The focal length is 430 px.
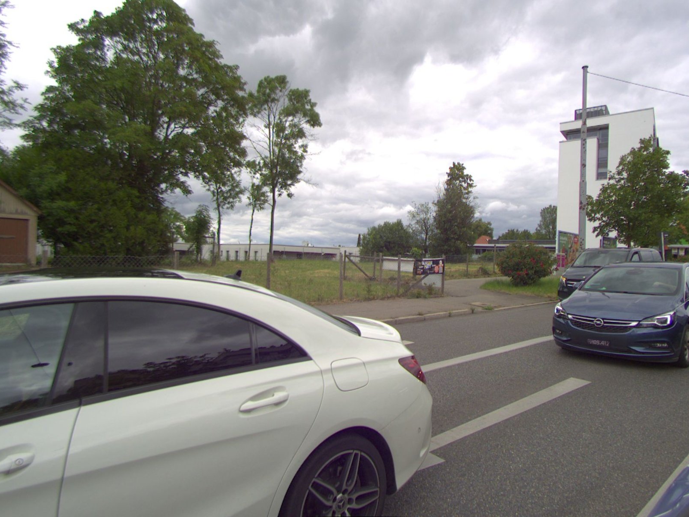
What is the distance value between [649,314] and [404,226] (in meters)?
51.6

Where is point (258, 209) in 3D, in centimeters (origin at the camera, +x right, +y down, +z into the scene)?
(-823, -458, 4137)

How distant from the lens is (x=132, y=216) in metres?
23.2

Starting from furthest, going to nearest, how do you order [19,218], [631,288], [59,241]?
[59,241]
[19,218]
[631,288]

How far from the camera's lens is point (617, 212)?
25.5 meters

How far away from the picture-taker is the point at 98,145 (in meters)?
21.7

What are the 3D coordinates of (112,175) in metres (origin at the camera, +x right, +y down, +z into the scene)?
(-11.88, -4.09, 22.31)

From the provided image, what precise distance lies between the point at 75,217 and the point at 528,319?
71.3ft

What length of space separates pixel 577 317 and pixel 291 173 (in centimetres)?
2704

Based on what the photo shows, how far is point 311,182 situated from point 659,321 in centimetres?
3017

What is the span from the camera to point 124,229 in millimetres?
23431

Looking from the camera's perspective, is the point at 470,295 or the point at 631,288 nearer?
the point at 631,288

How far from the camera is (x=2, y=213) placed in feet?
63.8

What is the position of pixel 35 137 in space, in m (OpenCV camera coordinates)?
(-15.45, -5.83, 21.88)

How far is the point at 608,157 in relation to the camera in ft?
253

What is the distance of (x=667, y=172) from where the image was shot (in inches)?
976

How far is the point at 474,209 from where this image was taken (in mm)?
57721

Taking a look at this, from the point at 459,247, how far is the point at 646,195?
34.5m

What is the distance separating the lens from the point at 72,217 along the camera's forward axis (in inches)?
814

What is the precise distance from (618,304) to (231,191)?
35.7 m

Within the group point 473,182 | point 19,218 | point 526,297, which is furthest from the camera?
point 473,182
